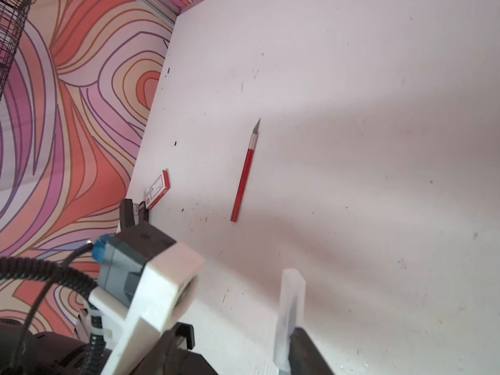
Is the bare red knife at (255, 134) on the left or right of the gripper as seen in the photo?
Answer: right
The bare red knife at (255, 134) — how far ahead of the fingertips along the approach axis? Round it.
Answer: roughly 31 cm
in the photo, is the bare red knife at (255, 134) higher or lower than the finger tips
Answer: higher
